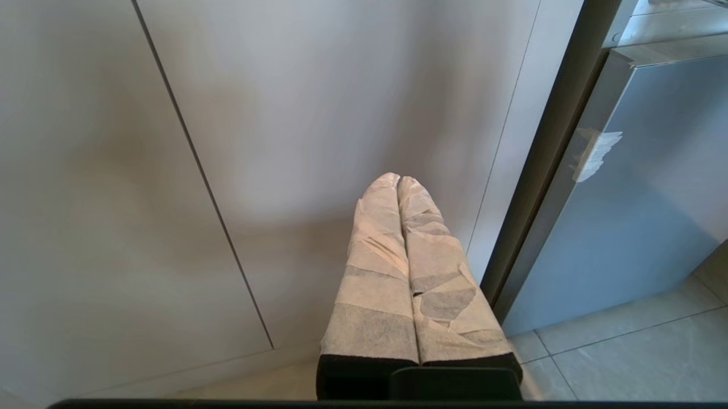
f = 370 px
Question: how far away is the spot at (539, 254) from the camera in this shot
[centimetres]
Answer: Approx. 72.4 centimetres.

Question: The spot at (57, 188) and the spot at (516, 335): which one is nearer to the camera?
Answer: The spot at (57, 188).

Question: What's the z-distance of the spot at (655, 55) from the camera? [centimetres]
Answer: Approx. 48.8 centimetres.

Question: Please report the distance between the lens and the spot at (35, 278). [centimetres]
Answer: Approx. 51.3 centimetres.

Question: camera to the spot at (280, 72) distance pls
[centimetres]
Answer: Approx. 42.6 centimetres.

